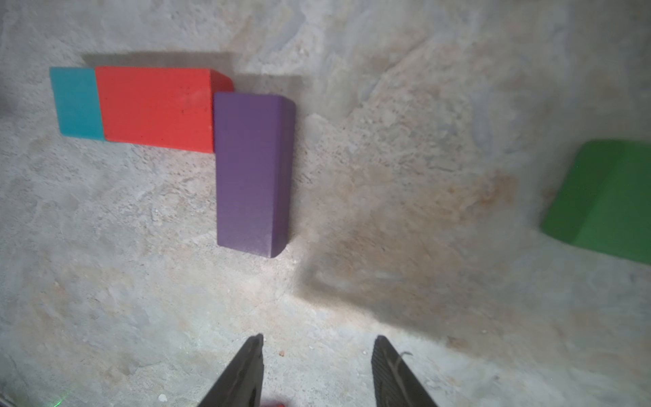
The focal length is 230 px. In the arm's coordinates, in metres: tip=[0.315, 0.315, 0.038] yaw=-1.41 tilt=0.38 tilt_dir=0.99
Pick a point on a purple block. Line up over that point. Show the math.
Purple block: pixel (252, 172)
Spot straight below the gripper: (330, 311)
Gap right in the image ~ -0.029 m
Gap up in the image ~ 0.064 m
Image right, in the arm's axes = (cos(yaw), sin(yaw)) = (cos(-1.41), sin(-1.41)) = (0.160, -0.987)
Image up, in the arm's axes = (-sin(yaw), cos(yaw)) = (0.987, 0.160)
Move = gap right * image right + gap up * image up = -0.029 * (0.160, -0.987) + 0.064 * (0.987, 0.160) = (0.059, 0.039) m
Target = tip + move = (0.315, 0.315) + (0.059, 0.039) = (0.374, 0.354) m
Length of the move = sqrt(0.059**2 + 0.039**2) = 0.071 m
Lined up before moving (within 0.02 m)? 0.071 >= 0.02, so no
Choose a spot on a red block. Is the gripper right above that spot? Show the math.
Red block: pixel (155, 109)
Spot straight below the gripper: (330, 311)
Gap right in the image ~ -0.075 m
Gap up in the image ~ 0.089 m
Image right, in the arm's axes = (cos(yaw), sin(yaw)) = (cos(-1.41), sin(-1.41)) = (0.160, -0.987)
Image up, in the arm's axes = (-sin(yaw), cos(yaw)) = (0.987, 0.160)
Move = gap right * image right + gap up * image up = -0.075 * (0.160, -0.987) + 0.089 * (0.987, 0.160) = (0.076, 0.088) m
Target = tip + move = (0.315, 0.315) + (0.076, 0.088) = (0.391, 0.403) m
Length of the move = sqrt(0.076**2 + 0.088**2) = 0.116 m
Lined up (within 0.02 m)? 0.116 >= 0.02, so no
